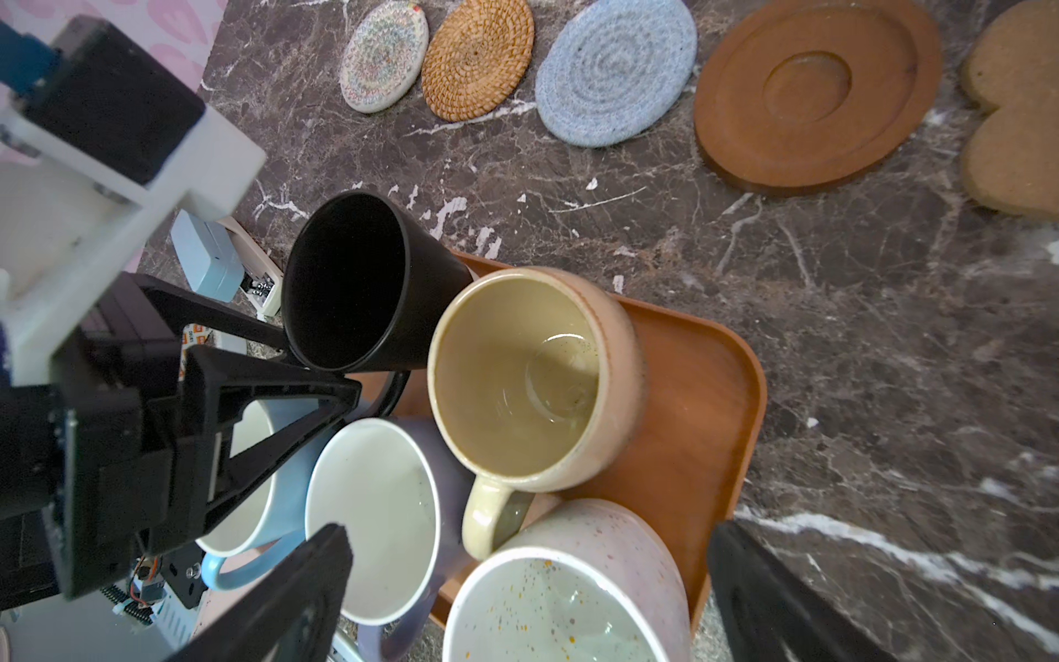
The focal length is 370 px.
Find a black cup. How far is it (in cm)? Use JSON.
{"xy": [373, 279], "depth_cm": 24.1}
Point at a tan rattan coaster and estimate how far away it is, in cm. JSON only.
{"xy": [480, 49], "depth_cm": 30.5}
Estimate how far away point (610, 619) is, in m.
0.203
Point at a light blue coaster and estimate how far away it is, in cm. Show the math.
Location: (615, 70)
Edges: (538, 73), (690, 73)
Size in the image = 690 - 538 = 152 px
True size ≈ 10.6 cm
Depth = focal length × true size / size in the image = 370 × 10.6 / 152 = 25.8 cm
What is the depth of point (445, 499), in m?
0.168
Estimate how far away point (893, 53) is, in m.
0.187
